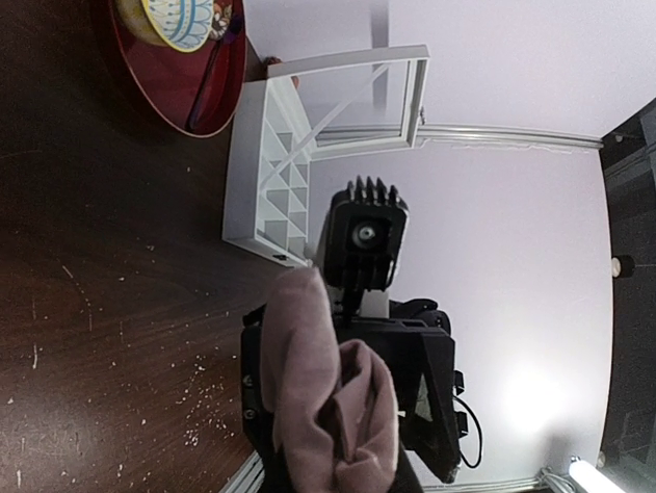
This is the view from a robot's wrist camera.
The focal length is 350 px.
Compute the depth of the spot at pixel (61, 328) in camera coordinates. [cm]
It's 18.8 centimeters away.
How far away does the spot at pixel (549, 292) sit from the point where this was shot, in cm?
Somewhere near 82.5 centimeters.
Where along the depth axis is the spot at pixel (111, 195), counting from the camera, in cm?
It's 24.6 centimeters away.
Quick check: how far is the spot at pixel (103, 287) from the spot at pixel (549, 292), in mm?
987 millimeters or so.
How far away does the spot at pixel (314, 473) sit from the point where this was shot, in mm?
66 millimeters or so.
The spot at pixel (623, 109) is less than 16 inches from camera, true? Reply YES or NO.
NO
